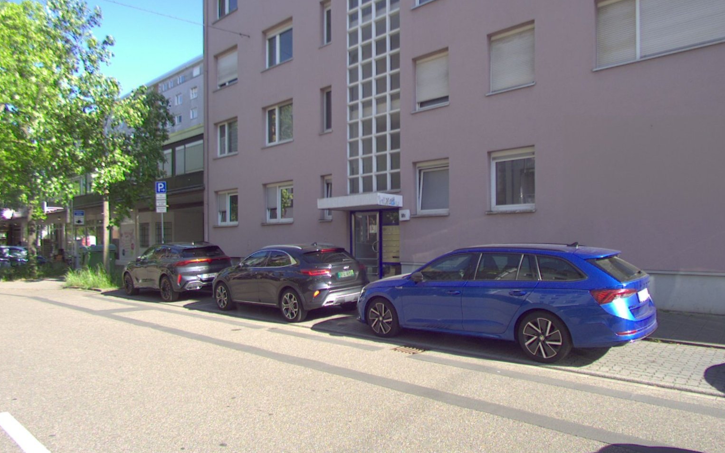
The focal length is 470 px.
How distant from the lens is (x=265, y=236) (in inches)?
681

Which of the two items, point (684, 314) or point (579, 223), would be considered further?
point (579, 223)

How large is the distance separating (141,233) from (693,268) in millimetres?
28621

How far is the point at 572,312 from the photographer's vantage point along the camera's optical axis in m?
5.68

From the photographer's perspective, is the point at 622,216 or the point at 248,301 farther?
the point at 248,301

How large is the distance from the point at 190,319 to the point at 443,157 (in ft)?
23.3

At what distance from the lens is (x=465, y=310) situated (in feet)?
21.7

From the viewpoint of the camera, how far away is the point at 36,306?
41.9 feet

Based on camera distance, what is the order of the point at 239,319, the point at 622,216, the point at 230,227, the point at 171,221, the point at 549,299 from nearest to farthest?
1. the point at 549,299
2. the point at 622,216
3. the point at 239,319
4. the point at 230,227
5. the point at 171,221

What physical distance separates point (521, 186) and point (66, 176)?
56.4ft

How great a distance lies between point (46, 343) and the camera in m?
7.47

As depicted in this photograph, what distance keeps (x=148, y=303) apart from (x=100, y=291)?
4.32m

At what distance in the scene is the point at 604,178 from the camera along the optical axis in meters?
9.78

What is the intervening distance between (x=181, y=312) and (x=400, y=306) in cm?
641

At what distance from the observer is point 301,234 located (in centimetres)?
1587

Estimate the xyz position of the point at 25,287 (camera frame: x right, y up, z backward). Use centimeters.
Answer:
(-1355, -237, -1924)

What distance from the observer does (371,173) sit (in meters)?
15.3

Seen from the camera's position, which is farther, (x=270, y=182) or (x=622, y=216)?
(x=270, y=182)

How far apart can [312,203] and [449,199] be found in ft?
17.2

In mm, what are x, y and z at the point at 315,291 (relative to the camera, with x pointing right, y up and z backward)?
(-884, -1202, -8987)

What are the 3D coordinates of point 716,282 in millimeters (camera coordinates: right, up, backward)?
(6266, -957, -8285)

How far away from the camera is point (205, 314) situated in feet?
36.0

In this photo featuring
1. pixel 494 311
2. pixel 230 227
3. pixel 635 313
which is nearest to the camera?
pixel 635 313
